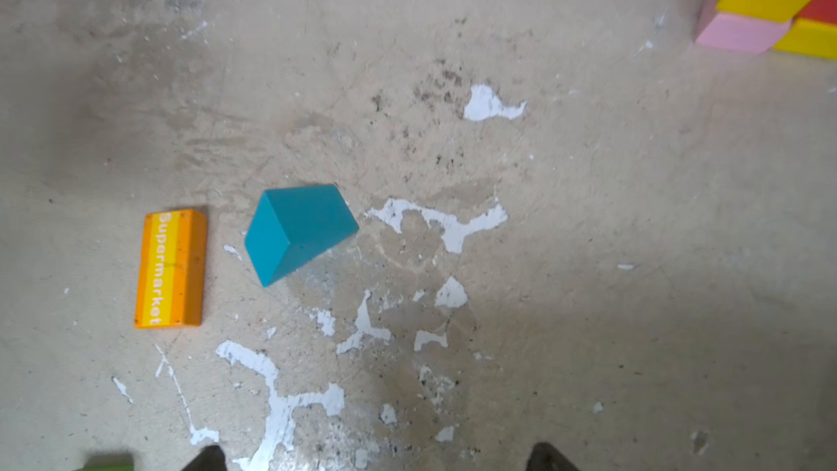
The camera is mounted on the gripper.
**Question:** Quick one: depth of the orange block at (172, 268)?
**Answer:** 17.4 cm.

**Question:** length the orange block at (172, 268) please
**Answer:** 5.7 cm.

